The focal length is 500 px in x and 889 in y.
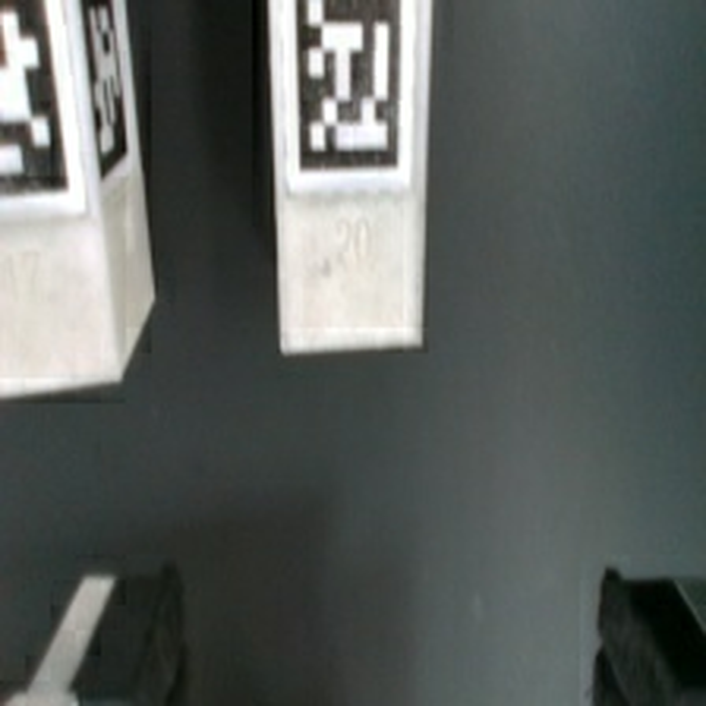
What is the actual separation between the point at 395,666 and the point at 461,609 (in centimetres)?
2.4

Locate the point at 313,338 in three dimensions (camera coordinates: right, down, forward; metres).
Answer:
(-0.009, -0.001, 0.102)

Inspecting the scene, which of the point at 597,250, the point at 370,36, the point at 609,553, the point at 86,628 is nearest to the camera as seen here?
the point at 86,628

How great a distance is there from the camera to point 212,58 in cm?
11.7

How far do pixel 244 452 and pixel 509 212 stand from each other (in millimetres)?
82

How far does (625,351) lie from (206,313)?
0.12m

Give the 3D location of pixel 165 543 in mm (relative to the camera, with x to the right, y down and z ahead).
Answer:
(-53, 31, 139)

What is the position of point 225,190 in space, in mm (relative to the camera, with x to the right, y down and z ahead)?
(-33, -22, 124)

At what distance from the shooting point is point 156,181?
0.396 feet

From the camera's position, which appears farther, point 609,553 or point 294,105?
point 609,553

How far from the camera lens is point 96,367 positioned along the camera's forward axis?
9.7cm

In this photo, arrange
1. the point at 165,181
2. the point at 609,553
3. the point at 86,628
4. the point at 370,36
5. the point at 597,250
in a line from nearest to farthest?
the point at 86,628 → the point at 370,36 → the point at 165,181 → the point at 597,250 → the point at 609,553

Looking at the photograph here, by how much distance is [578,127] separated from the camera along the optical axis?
0.443 feet

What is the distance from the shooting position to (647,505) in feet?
0.54

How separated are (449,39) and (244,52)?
50 mm

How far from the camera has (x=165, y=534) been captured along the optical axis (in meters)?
0.14

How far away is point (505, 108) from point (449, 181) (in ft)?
0.06

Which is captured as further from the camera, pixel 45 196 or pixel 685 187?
pixel 685 187

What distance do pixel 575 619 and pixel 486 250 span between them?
8.2cm

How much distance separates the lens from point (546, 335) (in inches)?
5.73

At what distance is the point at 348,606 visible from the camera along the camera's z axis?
6.00 inches

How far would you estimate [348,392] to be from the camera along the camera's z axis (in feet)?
0.46

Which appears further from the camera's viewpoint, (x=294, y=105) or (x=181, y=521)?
(x=181, y=521)
